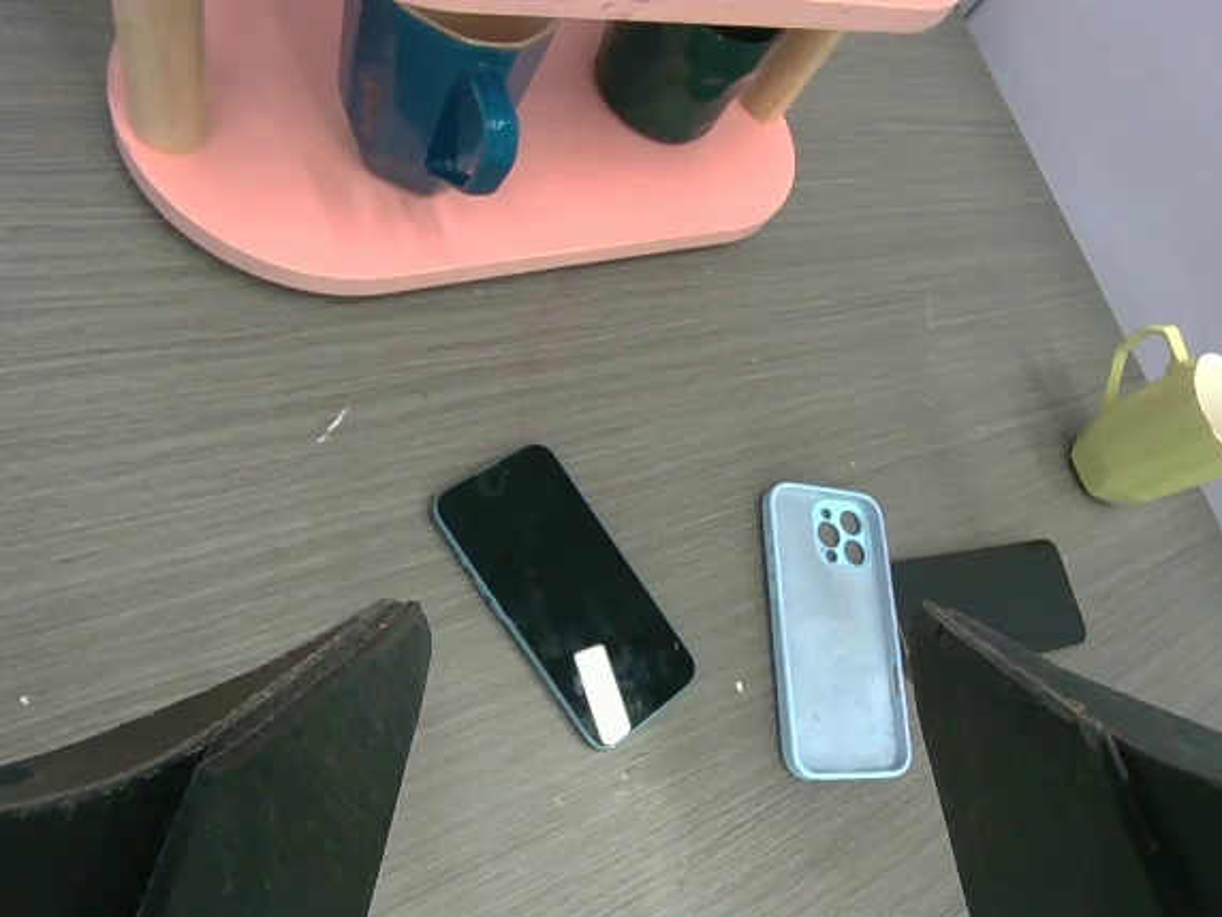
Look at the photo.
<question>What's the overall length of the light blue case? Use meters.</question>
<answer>Approx. 0.167 m</answer>
